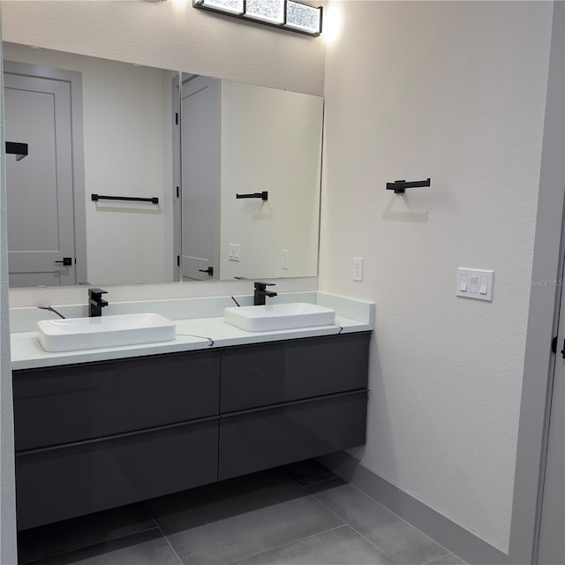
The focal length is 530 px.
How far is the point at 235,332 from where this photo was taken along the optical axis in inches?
86.7

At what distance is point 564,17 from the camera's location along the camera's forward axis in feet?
5.45

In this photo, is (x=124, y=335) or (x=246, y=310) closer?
(x=124, y=335)

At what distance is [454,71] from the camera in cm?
202

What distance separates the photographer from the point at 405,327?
7.50ft

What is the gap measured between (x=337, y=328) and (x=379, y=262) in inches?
14.0

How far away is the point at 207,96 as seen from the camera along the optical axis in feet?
8.02

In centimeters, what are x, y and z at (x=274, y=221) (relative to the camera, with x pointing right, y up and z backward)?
(-4, 32, -272)

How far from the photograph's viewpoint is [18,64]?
2.03 metres

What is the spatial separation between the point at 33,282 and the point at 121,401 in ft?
2.11

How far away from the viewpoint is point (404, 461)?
2.33 meters

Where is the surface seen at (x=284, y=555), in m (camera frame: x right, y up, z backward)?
(0.01, -1.07, -2.06)

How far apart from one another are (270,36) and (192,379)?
5.56 feet

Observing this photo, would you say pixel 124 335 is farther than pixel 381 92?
No

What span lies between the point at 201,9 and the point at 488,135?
1.40 m

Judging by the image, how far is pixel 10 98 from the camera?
203 centimetres

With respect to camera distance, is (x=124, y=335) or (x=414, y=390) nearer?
(x=124, y=335)

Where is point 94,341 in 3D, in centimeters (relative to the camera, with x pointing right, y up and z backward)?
(-66, -21, -185)

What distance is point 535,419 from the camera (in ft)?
5.87

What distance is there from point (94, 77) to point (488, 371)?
195cm

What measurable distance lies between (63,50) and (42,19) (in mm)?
124
